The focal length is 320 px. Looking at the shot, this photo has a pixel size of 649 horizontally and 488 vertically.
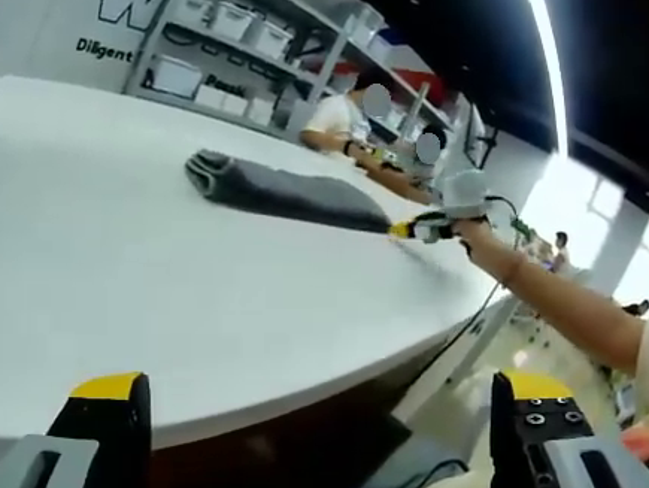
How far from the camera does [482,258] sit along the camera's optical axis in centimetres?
42.7

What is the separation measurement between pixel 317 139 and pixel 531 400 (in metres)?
1.723

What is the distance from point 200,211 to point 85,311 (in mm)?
197

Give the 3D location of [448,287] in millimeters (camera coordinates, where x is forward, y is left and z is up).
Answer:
(455, -189, -66)

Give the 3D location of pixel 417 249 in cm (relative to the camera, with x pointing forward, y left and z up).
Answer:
(58.7, -17.6, -1.2)

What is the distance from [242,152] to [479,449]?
173.0 centimetres

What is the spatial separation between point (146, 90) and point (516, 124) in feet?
18.962

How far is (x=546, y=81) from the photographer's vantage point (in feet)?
9.741

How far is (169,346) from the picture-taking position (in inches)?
5.70

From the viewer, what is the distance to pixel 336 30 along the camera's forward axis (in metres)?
2.392

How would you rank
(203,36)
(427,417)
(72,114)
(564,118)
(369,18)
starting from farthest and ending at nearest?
(564,118) → (369,18) → (203,36) → (427,417) → (72,114)

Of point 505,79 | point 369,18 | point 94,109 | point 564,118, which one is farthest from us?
point 505,79

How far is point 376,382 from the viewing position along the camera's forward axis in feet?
0.889

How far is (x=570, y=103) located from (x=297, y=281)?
16.318 ft

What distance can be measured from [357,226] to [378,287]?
0.199 meters

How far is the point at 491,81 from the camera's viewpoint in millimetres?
3892

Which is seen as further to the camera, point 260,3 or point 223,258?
point 260,3

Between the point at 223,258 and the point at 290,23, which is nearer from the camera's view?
the point at 223,258

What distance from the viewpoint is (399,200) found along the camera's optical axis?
4.119 feet

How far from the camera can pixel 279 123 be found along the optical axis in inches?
121.44

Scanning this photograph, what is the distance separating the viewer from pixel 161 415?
0.353ft

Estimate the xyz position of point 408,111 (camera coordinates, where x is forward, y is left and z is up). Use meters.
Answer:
(3.802, -1.102, 1.737)

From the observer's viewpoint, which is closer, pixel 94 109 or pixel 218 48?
pixel 94 109
